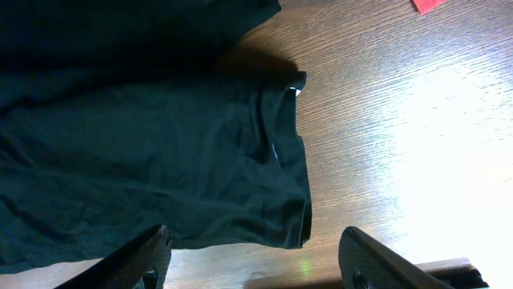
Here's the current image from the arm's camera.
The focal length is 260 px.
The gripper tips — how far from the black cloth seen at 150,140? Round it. 18 cm.
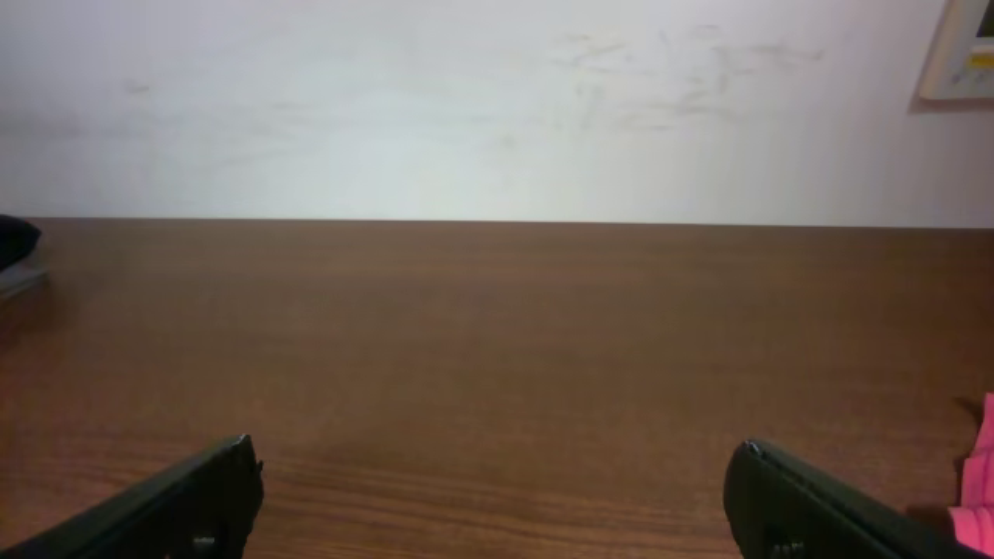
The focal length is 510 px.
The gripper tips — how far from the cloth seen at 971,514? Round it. 29 cm.
